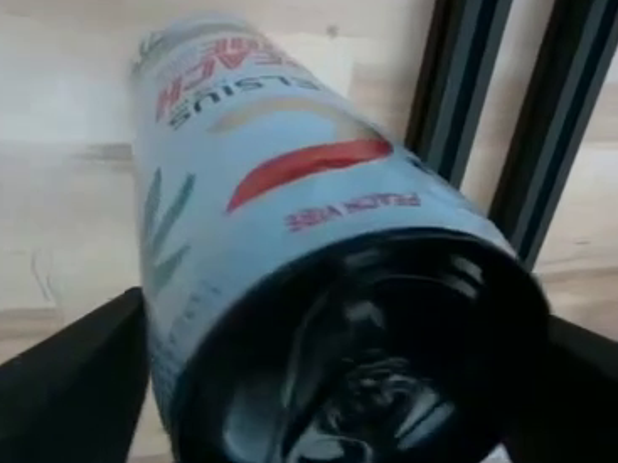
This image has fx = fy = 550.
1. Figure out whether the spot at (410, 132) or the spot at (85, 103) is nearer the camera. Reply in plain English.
The spot at (85, 103) is closer to the camera.
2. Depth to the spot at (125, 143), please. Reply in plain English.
The camera is 204mm from the spot at (125, 143).
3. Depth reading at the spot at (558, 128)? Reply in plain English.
Roughly 242mm.
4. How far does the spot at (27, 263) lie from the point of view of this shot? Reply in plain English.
Roughly 216mm.
